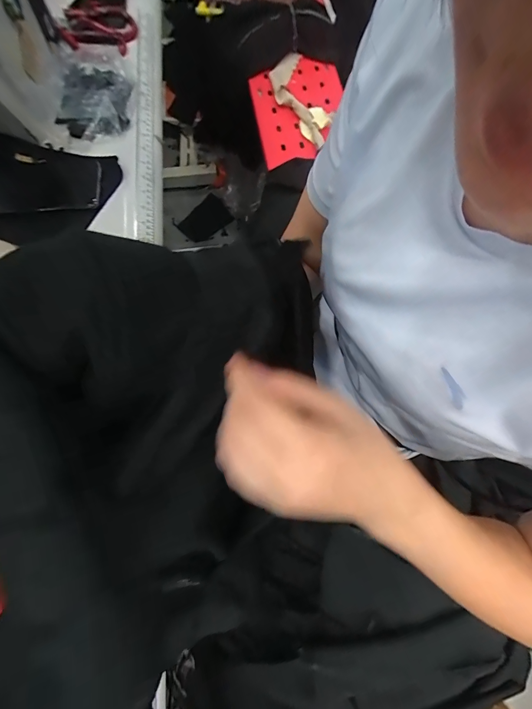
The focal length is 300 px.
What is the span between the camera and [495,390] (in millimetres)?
172

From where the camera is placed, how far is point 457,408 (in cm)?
19.7

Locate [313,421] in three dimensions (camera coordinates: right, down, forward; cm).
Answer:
(2.7, 3.8, 16.9)

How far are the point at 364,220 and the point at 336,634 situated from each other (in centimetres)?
45.6

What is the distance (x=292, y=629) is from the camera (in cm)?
36.1

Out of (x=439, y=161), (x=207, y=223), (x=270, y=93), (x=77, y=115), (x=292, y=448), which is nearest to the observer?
(x=292, y=448)

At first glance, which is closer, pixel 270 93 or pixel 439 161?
pixel 439 161

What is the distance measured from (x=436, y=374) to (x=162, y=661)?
0.966 feet

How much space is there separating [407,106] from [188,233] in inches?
47.75

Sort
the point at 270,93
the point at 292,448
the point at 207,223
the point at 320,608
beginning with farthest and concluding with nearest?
1. the point at 207,223
2. the point at 270,93
3. the point at 320,608
4. the point at 292,448

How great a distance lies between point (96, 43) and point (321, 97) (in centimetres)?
61.1

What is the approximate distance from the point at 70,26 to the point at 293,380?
64.6cm

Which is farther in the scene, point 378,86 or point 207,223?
point 207,223

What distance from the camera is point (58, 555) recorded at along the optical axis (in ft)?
0.60

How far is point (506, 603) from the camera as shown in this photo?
0.22 metres

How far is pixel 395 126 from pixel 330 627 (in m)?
0.51

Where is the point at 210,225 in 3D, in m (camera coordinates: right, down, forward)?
(-0.240, -0.558, 1.299)

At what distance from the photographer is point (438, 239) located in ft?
0.61

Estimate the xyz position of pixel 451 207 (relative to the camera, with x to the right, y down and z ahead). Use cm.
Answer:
(11.1, -8.8, 17.9)

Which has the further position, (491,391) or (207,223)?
(207,223)

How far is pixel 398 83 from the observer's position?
0.602ft

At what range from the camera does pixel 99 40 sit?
462 millimetres

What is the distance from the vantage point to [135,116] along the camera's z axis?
0.43 m
